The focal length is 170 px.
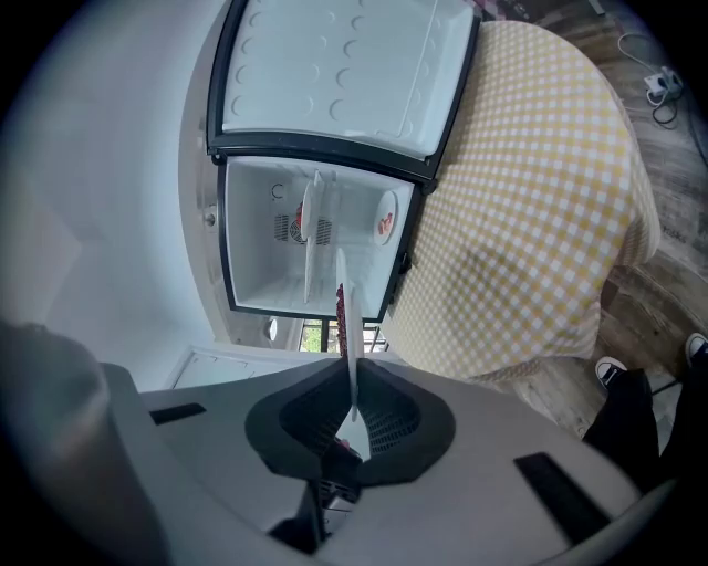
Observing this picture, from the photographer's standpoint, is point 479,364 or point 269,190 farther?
point 269,190

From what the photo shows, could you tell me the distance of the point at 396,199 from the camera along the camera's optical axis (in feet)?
1.271

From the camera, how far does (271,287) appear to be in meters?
0.512

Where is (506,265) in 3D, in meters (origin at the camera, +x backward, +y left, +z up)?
(-0.179, -0.198, 0.019)

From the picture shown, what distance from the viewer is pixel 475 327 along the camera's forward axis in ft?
0.734

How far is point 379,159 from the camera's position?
0.880ft

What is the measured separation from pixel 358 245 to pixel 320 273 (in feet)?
0.593

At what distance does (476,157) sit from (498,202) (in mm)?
102

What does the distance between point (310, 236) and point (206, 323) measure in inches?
69.87

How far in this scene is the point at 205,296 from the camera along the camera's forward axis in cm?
128.0

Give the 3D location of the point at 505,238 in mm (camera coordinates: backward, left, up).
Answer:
(-180, -201, 57)

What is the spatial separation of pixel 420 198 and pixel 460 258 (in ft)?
0.703

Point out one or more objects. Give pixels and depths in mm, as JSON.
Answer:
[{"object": "plate", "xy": [352, 338], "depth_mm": 110}]

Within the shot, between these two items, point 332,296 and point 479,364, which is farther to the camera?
point 332,296

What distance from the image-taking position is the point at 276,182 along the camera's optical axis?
462 mm

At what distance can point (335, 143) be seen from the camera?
0.243 metres

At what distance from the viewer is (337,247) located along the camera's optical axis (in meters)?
0.596

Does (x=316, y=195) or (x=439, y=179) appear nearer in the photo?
(x=439, y=179)
